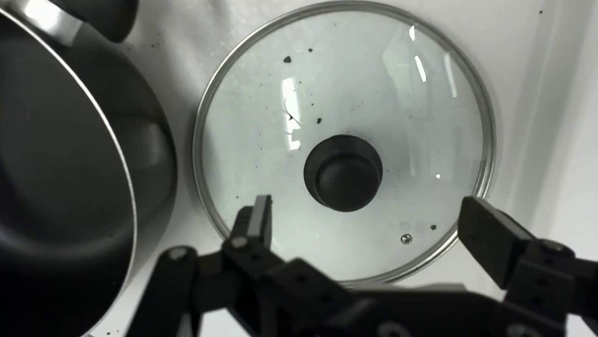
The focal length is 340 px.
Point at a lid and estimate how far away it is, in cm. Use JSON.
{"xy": [345, 127], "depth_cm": 28.5}
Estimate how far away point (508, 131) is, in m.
0.281
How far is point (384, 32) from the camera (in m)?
0.264
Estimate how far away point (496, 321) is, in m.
0.078
